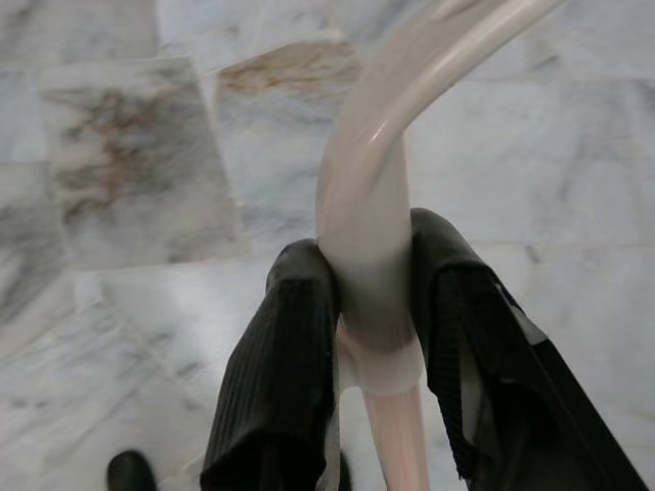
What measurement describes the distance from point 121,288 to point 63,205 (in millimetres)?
233

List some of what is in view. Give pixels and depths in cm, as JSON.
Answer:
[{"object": "curved pale pink handle", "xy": [374, 165], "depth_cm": 7.0}]

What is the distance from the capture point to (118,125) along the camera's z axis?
0.871 meters

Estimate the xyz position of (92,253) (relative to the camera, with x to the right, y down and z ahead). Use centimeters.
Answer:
(-45.8, 2.6, 80.2)

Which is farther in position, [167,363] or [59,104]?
[59,104]

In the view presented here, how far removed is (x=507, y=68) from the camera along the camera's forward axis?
86.8cm

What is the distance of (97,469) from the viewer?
0.693 m

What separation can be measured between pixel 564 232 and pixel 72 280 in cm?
95.6

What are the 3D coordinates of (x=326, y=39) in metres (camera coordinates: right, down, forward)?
(-0.002, -0.431, 0.888)

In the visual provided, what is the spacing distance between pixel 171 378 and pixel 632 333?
860mm

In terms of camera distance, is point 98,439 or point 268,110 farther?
point 268,110

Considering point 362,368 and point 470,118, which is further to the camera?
point 470,118

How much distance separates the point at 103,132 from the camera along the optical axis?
87.0 cm

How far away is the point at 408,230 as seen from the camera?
0.083 meters

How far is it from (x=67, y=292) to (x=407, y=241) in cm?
86.8

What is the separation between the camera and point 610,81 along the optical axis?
0.852 meters

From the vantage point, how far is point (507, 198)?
0.817 metres

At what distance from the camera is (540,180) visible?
32.42 inches
